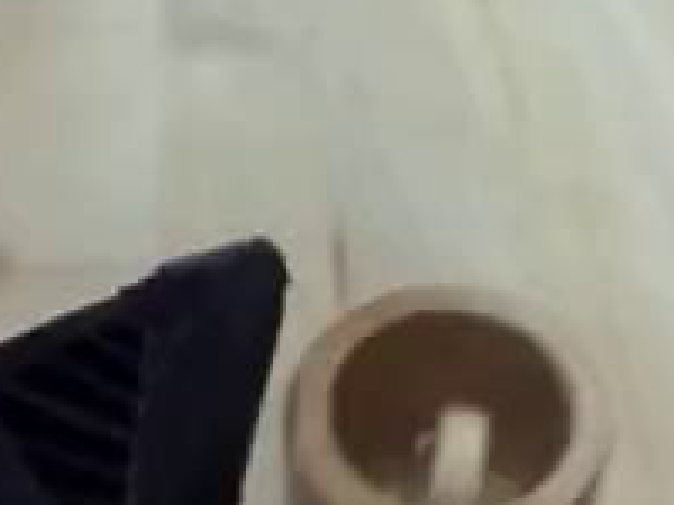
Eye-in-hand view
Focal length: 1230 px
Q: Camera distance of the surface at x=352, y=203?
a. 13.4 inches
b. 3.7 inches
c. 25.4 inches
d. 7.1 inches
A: a
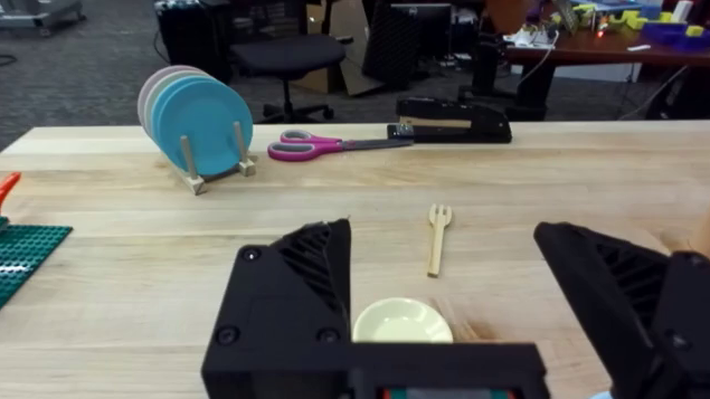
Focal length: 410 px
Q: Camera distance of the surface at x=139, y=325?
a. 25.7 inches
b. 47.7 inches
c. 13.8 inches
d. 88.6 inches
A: c
